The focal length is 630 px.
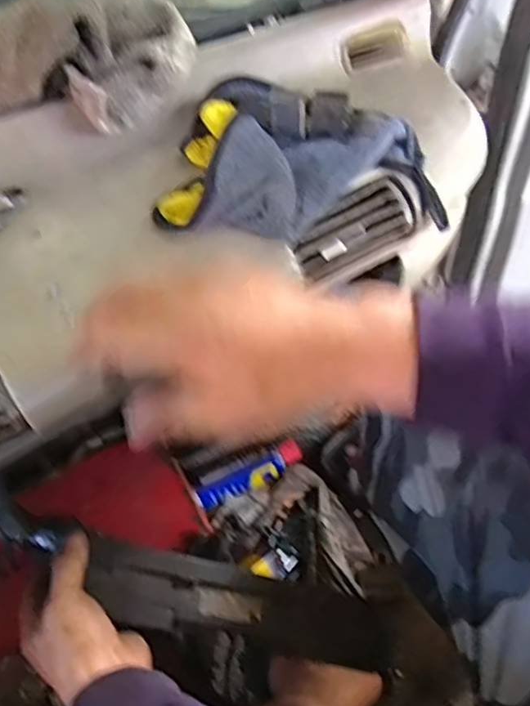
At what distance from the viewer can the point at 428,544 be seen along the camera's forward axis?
0.504 m

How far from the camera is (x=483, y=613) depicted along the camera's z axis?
462mm

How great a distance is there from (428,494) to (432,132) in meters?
0.291

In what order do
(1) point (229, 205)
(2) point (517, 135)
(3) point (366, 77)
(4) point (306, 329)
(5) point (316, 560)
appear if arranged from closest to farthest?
(4) point (306, 329), (1) point (229, 205), (3) point (366, 77), (2) point (517, 135), (5) point (316, 560)

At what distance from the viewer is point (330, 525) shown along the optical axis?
0.906m

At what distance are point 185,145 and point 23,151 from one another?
12.2cm

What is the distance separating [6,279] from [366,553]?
64.5cm

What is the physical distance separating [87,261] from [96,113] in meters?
0.112

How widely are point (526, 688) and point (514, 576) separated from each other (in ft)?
0.246

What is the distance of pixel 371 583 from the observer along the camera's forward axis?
86.2cm

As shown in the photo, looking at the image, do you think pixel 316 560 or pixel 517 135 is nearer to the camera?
pixel 517 135

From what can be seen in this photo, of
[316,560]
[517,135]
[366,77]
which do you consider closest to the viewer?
[366,77]

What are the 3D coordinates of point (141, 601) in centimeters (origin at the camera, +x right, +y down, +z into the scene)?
(-10.1, 20.5, 51.6)

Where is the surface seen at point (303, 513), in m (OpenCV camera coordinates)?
(0.057, 0.235, 0.916)

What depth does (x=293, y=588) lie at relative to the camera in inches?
22.72

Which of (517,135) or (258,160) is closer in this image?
(258,160)

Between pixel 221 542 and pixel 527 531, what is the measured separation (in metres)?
0.491

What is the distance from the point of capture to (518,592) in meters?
0.449

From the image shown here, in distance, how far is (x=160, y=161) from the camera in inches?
19.03

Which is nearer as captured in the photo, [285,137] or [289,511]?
[285,137]

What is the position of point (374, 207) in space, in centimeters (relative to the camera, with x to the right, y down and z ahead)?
(8.4, -11.2, 48.6)

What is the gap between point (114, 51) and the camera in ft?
1.580

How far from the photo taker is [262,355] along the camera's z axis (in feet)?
1.066
